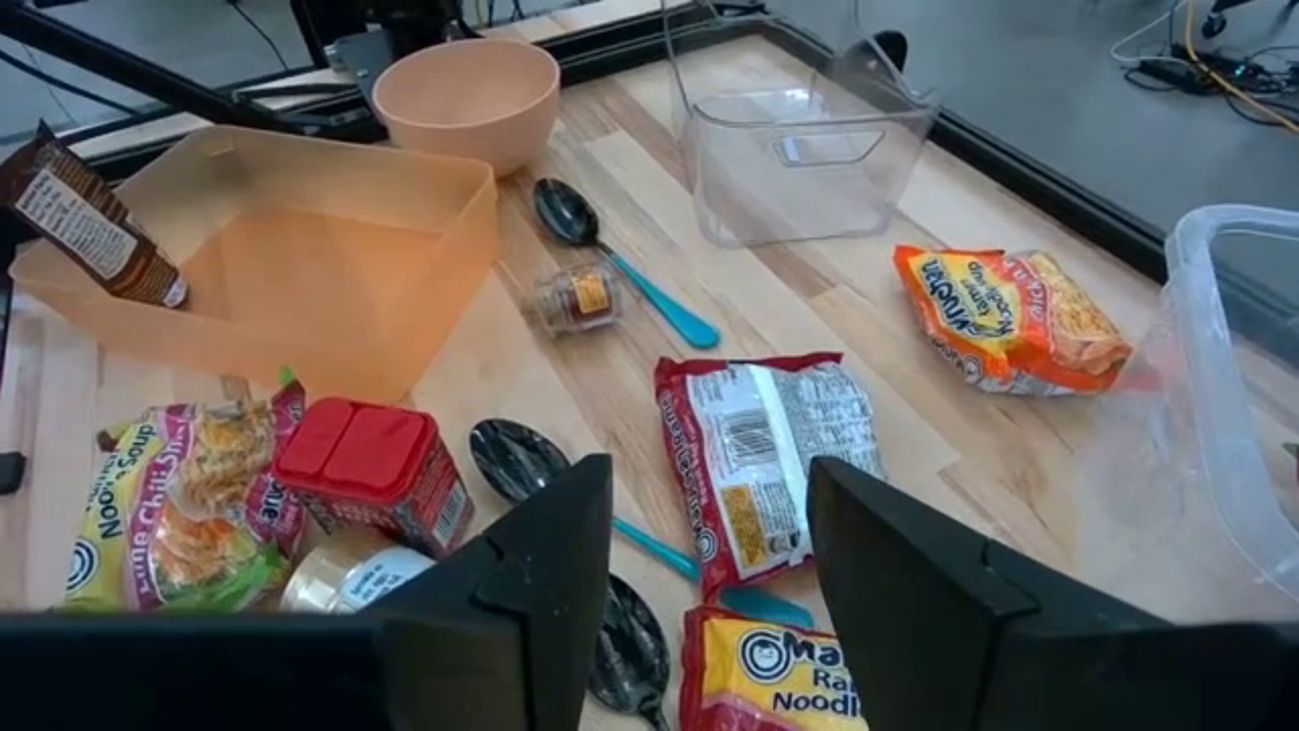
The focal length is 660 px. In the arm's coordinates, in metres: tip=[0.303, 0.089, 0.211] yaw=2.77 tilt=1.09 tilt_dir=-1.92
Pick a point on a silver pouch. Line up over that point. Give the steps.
Silver pouch: pixel (762, 435)
Where the gripper would land: below the picture
Error right in the picture ≈ 0.038 m
Error up in the picture ≈ 0.142 m
Picture right, in the arm's axes = (cos(yaw), sin(yaw)) = (cos(2.77), sin(2.77)) = (-0.932, 0.363)
Picture up, in the arm's axes = (-sin(yaw), cos(yaw)) = (-0.363, -0.932)
Move = error right × picture right + error up × picture up = 0.038 × (-0.932, 0.363) + 0.142 × (-0.363, -0.932) = (-0.087, -0.119) m
Goal = tip + move = (0.303, 0.089) + (-0.087, -0.119) = (0.216, -0.030) m
Length of the move = √((-0.087)² + (-0.119)²) = 0.147 m
Lined up to begin with (within 0.02 m)? 0.147 ≥ 0.02, so no
